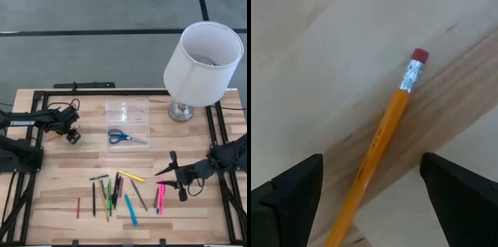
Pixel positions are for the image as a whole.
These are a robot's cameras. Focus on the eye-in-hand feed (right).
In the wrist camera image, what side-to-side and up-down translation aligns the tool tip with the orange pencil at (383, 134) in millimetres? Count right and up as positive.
(3, 17)

